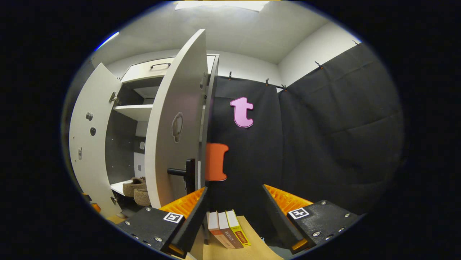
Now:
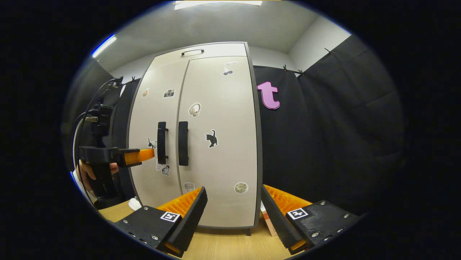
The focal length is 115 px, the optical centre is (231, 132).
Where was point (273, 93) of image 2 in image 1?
[248, 110]
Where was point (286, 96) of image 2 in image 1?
[261, 114]
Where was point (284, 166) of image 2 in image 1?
[250, 187]
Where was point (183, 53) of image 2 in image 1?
[152, 66]
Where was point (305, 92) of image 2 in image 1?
[284, 110]
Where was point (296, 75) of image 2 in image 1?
[278, 90]
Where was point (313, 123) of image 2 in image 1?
[287, 144]
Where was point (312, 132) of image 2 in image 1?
[285, 154]
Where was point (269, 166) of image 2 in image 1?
[234, 187]
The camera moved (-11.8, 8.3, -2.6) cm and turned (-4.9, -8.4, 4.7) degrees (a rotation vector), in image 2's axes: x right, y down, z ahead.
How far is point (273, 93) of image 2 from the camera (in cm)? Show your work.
Same point in image 1: (248, 110)
Lens distortion: too large to triangulate
Estimated depth ≈ 86.9 cm
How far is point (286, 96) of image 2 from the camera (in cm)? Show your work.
Same point in image 1: (261, 114)
Lens distortion: too large to triangulate
Estimated depth ≈ 87.0 cm
